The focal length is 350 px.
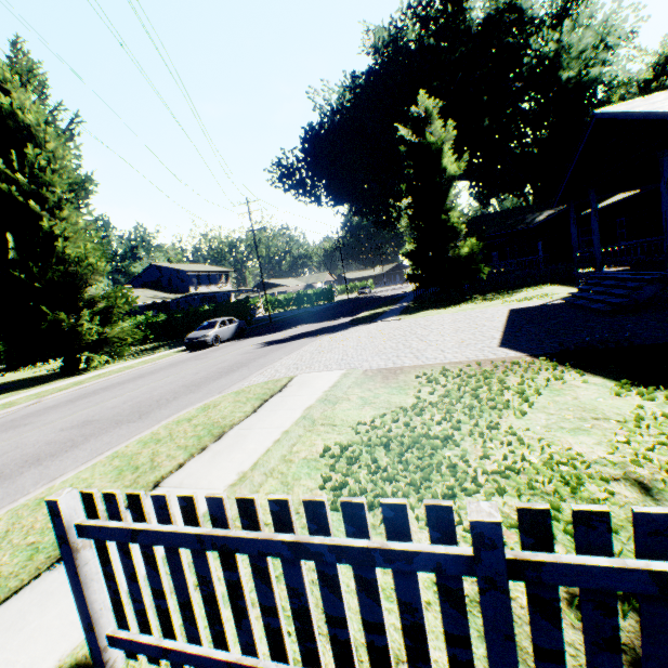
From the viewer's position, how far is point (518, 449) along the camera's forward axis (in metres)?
4.32

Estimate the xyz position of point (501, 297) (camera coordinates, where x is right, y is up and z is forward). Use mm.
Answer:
(10155, 2235, 21142)

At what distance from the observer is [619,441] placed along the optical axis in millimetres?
4234

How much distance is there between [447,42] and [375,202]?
18.4 meters

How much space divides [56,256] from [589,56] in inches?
1834

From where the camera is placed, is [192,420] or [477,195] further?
[477,195]

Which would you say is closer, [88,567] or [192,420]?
[88,567]

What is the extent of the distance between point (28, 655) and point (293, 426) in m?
3.85

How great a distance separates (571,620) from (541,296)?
1861cm

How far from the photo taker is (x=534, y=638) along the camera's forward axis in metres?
1.49

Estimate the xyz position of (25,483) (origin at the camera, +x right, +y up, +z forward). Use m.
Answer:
(-5.15, -2.49, 5.72)

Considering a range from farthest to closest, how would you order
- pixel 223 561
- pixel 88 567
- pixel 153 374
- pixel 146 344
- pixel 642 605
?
pixel 146 344 → pixel 153 374 → pixel 88 567 → pixel 223 561 → pixel 642 605

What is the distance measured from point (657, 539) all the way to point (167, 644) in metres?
2.66

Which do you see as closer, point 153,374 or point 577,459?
point 577,459

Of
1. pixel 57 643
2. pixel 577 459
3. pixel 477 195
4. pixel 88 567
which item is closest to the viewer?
pixel 88 567

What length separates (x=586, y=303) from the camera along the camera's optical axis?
41.9ft

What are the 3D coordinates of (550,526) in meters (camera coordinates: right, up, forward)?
(0.86, -0.76, 1.39)

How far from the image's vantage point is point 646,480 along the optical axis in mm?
3717

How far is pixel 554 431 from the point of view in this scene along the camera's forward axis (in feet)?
15.2

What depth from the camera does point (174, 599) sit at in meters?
2.87

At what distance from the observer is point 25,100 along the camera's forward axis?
1827 cm

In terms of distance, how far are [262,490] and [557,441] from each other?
375cm

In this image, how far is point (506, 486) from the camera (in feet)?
12.7
